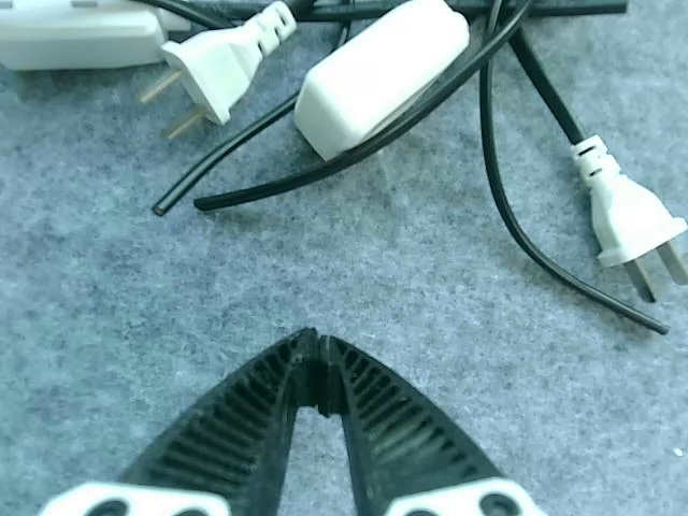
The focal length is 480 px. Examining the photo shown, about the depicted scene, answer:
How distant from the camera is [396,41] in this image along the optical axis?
5.02 inches

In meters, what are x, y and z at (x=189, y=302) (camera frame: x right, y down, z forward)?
(-0.051, 0.013, 0.143)

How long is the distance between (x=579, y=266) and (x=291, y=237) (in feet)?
0.304

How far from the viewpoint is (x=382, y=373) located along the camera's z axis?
0.109 meters

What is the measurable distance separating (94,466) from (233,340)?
5.0cm

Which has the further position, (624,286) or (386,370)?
(624,286)

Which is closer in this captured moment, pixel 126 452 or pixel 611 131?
pixel 126 452

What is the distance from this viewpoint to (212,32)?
0.468ft

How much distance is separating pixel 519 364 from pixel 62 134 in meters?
0.155

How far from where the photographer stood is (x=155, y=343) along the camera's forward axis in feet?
0.462

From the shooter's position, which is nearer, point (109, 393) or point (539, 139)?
point (109, 393)

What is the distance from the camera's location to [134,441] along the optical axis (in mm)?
136

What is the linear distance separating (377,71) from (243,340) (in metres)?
0.084

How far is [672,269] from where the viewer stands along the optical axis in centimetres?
15.6

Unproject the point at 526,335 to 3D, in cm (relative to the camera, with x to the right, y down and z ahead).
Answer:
(5.0, 2.4, 15.1)

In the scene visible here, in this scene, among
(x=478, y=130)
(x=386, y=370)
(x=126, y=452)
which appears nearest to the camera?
(x=386, y=370)

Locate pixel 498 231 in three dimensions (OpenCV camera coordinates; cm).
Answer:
(4.3, -0.9, 15.6)

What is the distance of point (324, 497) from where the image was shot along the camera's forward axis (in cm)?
13.9

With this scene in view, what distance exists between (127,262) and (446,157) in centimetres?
10.4

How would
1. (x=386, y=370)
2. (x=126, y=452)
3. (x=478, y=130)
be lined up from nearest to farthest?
(x=386, y=370) → (x=126, y=452) → (x=478, y=130)

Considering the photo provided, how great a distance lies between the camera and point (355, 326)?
5.78 inches

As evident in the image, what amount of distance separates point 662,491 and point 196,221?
163 mm

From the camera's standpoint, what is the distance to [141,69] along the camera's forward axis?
15.5 cm
